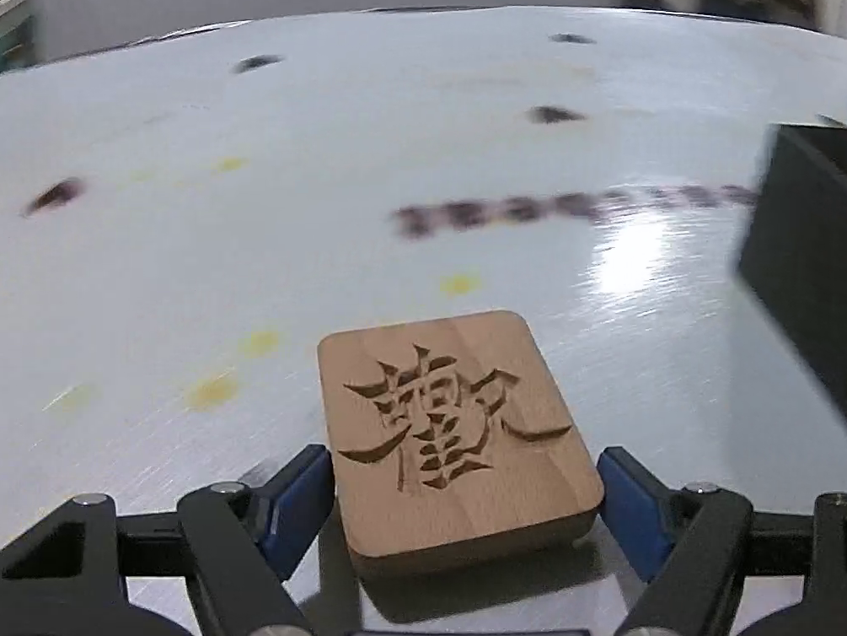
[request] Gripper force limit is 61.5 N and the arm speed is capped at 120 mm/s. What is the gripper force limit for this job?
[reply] 61.5 N
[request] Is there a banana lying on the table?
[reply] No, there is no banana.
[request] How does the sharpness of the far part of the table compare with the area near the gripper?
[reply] The far part of the table looks blurrier than the area near the gripper.
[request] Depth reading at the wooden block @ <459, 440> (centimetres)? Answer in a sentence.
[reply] The camera is 14.1 cm from the wooden block @ <459, 440>.
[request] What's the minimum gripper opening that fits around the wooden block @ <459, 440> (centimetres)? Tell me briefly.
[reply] 5.6 cm wide.
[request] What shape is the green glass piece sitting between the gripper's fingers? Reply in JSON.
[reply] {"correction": "The piece between the fingers is light brown wood, not green glass", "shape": "square with rounded corners"}
